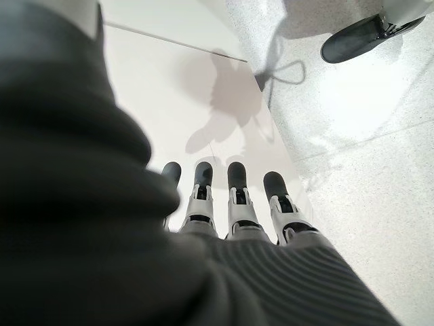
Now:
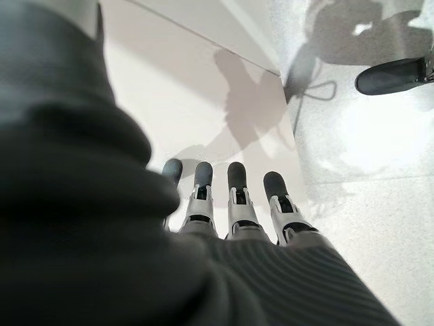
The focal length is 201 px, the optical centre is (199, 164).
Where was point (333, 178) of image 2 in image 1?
[318, 150]
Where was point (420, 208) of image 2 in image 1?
[405, 161]
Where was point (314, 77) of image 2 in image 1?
[280, 55]
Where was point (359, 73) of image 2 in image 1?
[323, 43]
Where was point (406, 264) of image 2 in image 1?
[404, 217]
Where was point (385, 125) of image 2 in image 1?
[357, 88]
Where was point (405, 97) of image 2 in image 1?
[369, 57]
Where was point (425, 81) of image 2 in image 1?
[386, 36]
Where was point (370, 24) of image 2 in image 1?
out of view
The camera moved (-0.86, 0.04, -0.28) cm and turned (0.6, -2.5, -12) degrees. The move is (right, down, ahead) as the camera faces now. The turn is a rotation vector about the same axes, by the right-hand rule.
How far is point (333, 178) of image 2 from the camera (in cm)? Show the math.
Match in image 1: (318, 150)
Lens distortion: small
Without the rotation = (318, 150) rotated by (-0.6, 2.5, 12) degrees = (330, 178)
Shift in x = 330 − 333 = -3 px, too small to triangulate
Depth ≈ 49.9 cm
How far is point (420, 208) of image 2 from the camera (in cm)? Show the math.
Match in image 1: (405, 161)
Lens distortion: too large to triangulate
Depth ≈ 43.0 cm
